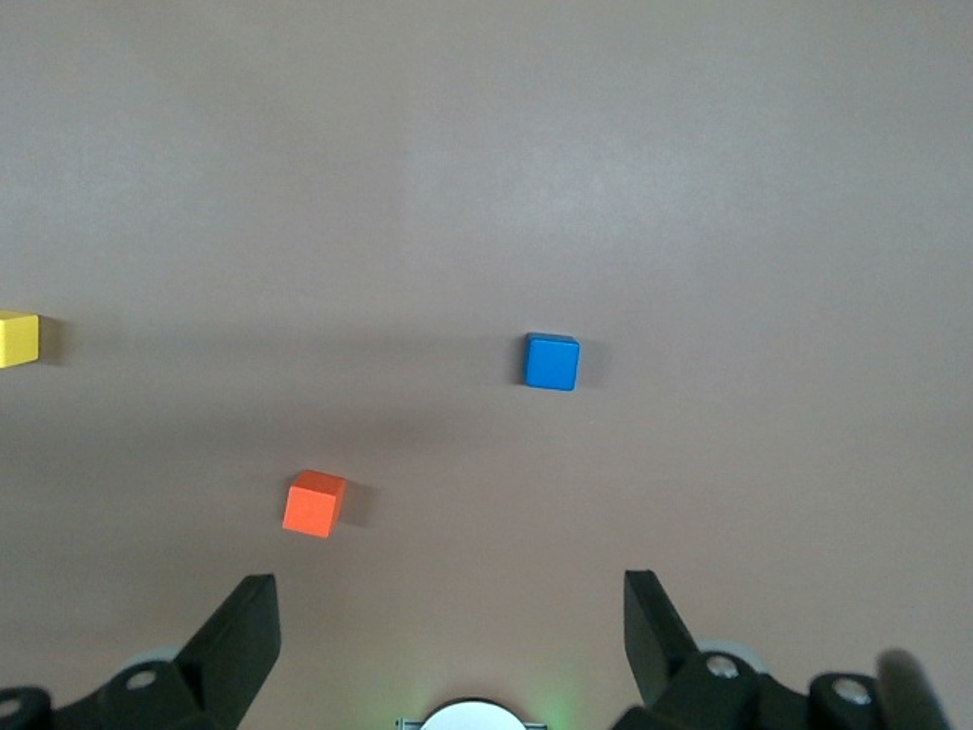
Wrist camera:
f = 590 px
[request] Must the end effector translate rightward to align with the blue block? (Y/N)
[reply] Y
[request] Robot, how far up or down in your own frame do you need to shift to line up with the blue block, in metres?
[reply] 0.019 m up
[request] Approach-axis distance from fingertips to the blue block, please. (Unit: metres)
[reply] 0.430 m
